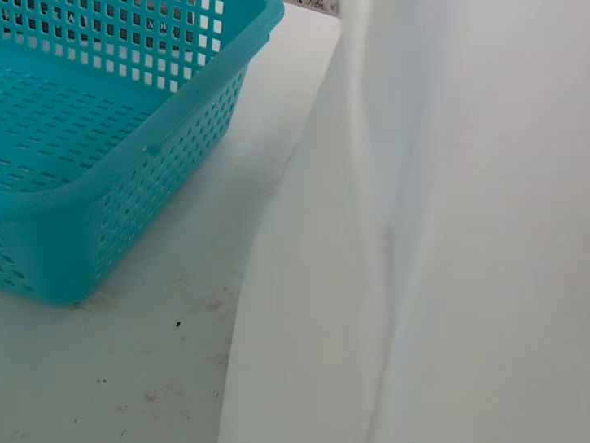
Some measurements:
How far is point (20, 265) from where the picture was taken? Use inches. 12.3 inches
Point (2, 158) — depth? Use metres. 0.433 metres
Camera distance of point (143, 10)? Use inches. 18.3 inches
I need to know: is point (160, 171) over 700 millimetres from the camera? no
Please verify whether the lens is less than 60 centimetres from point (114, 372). yes
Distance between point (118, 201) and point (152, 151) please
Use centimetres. 4.1 centimetres
